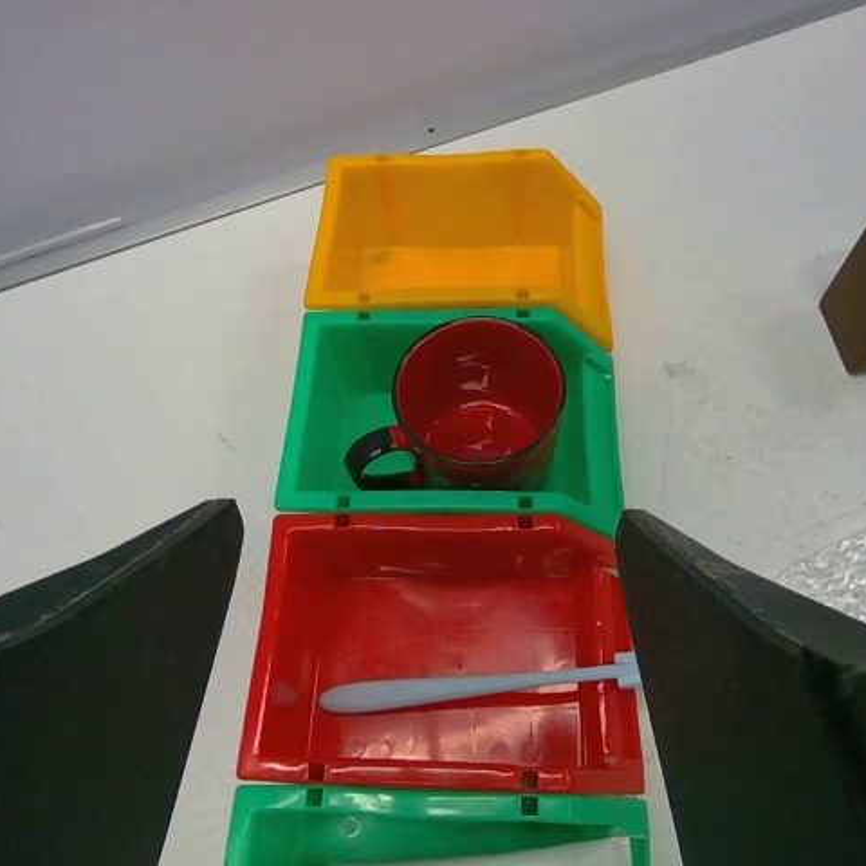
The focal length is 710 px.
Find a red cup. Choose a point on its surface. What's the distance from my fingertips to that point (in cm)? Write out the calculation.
Where the fingertips would meet: at (425, 522), depth ≈ 14.9 cm
Red cup: at (479, 386), depth ≈ 42.8 cm
Ahead = object depth − fingertip depth = 42.8 − 14.9 = 27.9 cm
Right of the fingertips ≈ 2.3 cm
Down from the fingertips ≈ -4.9 cm
Total distance = √(ahead² + right² + down²) = √(27.9² + 2.3² + (-4.9)²) = 28.4 cm
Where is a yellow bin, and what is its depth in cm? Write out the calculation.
Location: (475, 230)
Opposite edges: (321, 215), (602, 252)
Apparent size = √((602 − 321)² + (252 − 215)²) = 283 px
Real size ≈ 18.0 cm
Depth = focal length × real size ÷ apparent size = 710 × 18.0 ÷ 283 = 45.2 cm
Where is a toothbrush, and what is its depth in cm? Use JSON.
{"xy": [374, 695], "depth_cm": 36.6}
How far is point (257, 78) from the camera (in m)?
0.492
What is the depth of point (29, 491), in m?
0.454
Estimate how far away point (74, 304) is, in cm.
51.8
